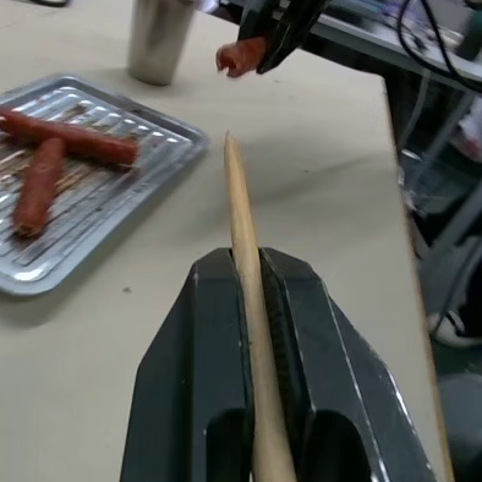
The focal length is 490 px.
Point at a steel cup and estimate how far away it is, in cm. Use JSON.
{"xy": [158, 27], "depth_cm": 44.5}
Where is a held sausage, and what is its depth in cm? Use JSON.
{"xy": [241, 56], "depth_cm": 31.5}
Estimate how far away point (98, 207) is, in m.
0.279
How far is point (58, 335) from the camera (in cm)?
20.5
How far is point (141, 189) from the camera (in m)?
0.304
